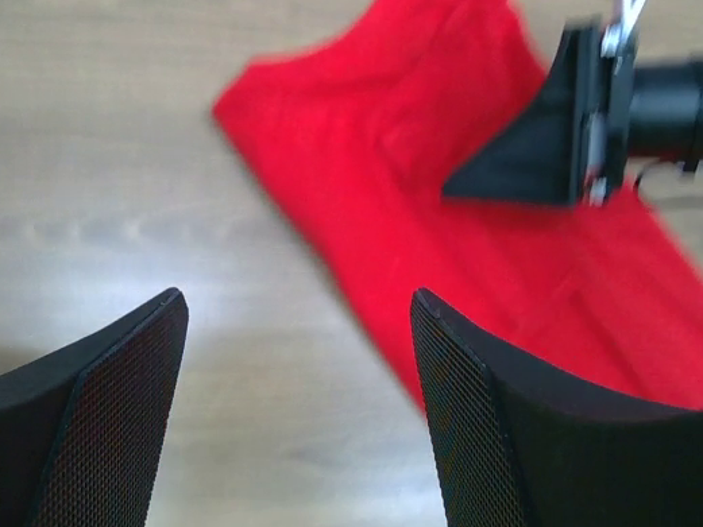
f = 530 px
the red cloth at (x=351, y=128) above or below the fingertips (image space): above
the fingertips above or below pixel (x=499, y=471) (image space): above
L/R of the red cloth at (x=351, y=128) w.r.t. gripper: right
